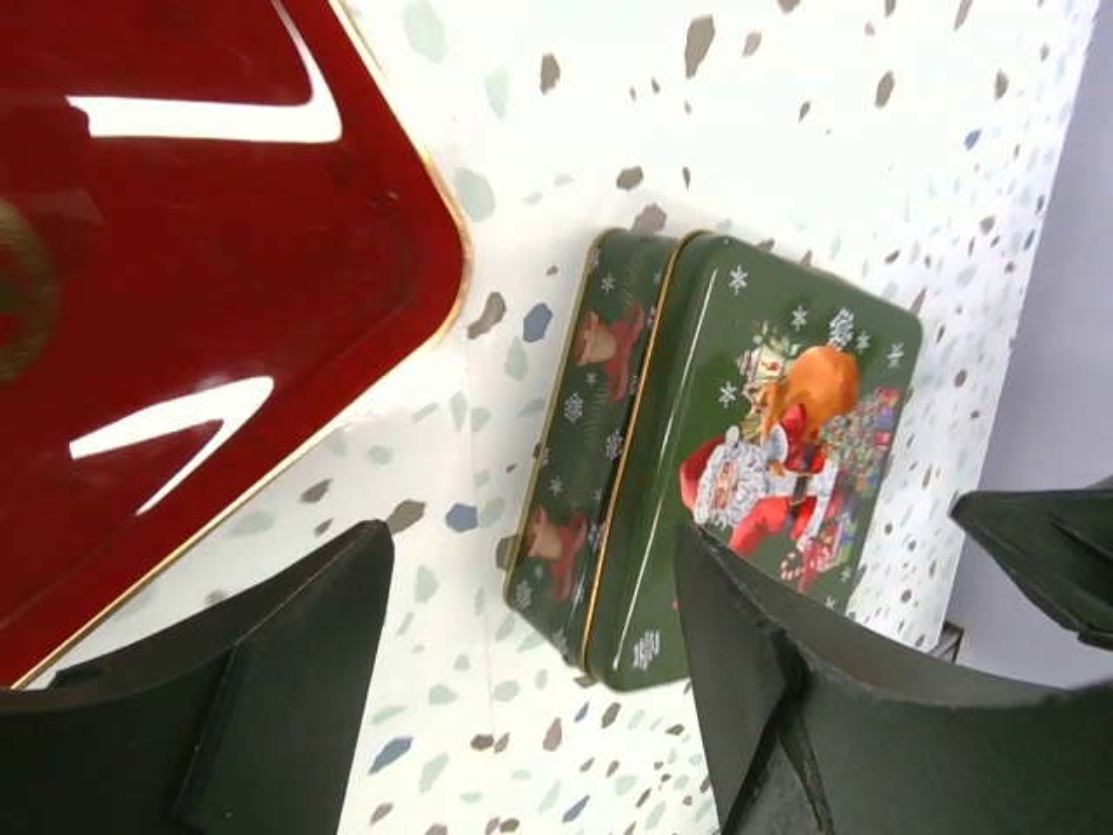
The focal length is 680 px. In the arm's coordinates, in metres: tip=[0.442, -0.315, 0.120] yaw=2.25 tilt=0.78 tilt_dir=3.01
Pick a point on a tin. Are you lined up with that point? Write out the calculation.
Tin: at (733, 381)
Where the gripper would land if lowered straight down: (357, 411)
Offset right in the image ≈ 0.114 m
Offset up in the image ≈ 0.007 m
Image right, in the arm's axes = (cos(yaw), sin(yaw)) = (cos(2.25), sin(2.25)) = (-0.628, 0.778)
Image up, in the arm's axes = (-sin(yaw), cos(yaw)) = (-0.778, -0.628)
Move = offset right · image right + offset up · image up = 0.114 · (-0.628, 0.778) + 0.007 · (-0.778, -0.628) = (-0.077, 0.084) m
New position = tip + move = (0.442, -0.315) + (-0.077, 0.084) = (0.365, -0.231) m
Distance to move = √((-0.077)² + 0.084²) = 0.114 m
Lined up (within 0.02 m)? 0.114 ≥ 0.02, so no
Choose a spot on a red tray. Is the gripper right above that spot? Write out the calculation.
Red tray: at (233, 242)
Where the gripper would land if lowered straight down: (357, 411)
Offset right in the image ≈ -0.032 m
Offset up in the image ≈ 0.056 m
Image right, in the arm's axes = (cos(yaw), sin(yaw)) = (cos(2.25), sin(2.25)) = (-0.628, 0.778)
Image up, in the arm's axes = (-sin(yaw), cos(yaw)) = (-0.778, -0.628)
Move = offset right · image right + offset up · image up = -0.032 · (-0.628, 0.778) + 0.056 · (-0.778, -0.628) = (-0.023, -0.060) m
New position = tip + move = (0.442, -0.315) + (-0.023, -0.060) = (0.419, -0.375) m
Distance to move = √((-0.023)² + (-0.060)²) = 0.064 m
Lined up (within 0.02 m)? 0.064 ≥ 0.02, so no
